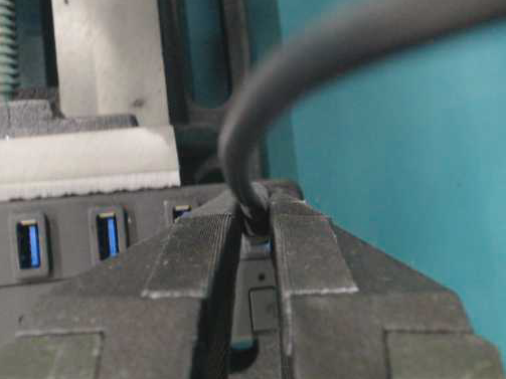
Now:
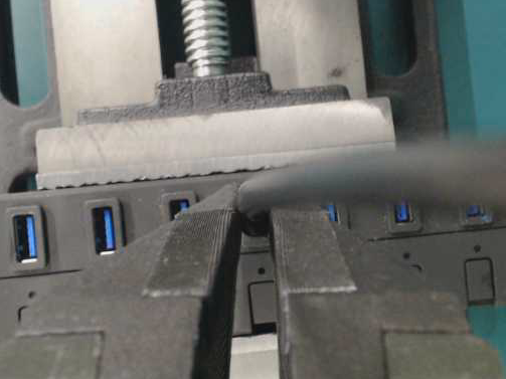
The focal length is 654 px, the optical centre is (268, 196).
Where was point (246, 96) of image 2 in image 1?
[29, 122]
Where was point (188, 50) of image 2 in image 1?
out of view
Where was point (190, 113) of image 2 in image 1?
out of view
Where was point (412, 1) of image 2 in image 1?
[228, 37]
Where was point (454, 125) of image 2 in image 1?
[274, 158]
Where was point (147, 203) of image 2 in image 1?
out of view
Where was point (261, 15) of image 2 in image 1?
[61, 45]
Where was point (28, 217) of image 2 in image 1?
out of view
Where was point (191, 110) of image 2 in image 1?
out of view
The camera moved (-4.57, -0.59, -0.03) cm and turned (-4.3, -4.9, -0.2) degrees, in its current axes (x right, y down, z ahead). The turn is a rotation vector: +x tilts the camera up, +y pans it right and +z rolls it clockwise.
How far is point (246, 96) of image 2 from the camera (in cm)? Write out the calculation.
In image 1: (29, 122)
Lens distortion: small
Corrected for the turn = (29, 122) rotated by (4.3, 4.9, 0.2) degrees = (89, 74)
Parallax in x = 89 - 246 = -157 px
Pixels from centre = 89 - 268 = -179 px
Depth = (focal length · move right - pixels from centre · move ahead) / parallax = (654 · (-4.57) - (-179) · (-0.03)) / (-157) = (-2988.78 - 5.37) / (-157) = -2994.15 / (-157) = 19.1 cm
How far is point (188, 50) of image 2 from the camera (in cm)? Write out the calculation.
In image 1: out of view, so can't triangulate
Depth ≈ 19.5 cm
